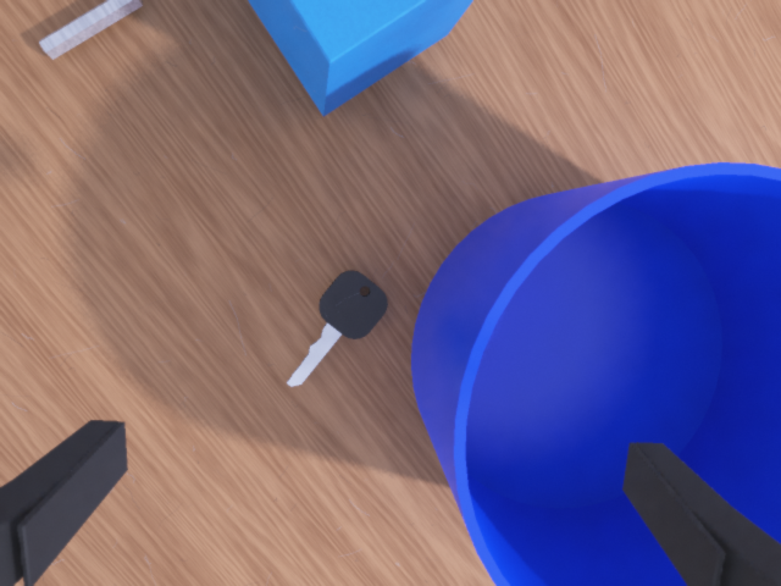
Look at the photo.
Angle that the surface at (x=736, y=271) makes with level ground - 87 deg
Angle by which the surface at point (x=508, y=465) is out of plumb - 90 deg
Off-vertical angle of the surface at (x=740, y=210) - 2 deg
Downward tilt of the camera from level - 80 deg
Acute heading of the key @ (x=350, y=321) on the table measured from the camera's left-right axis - 51 deg
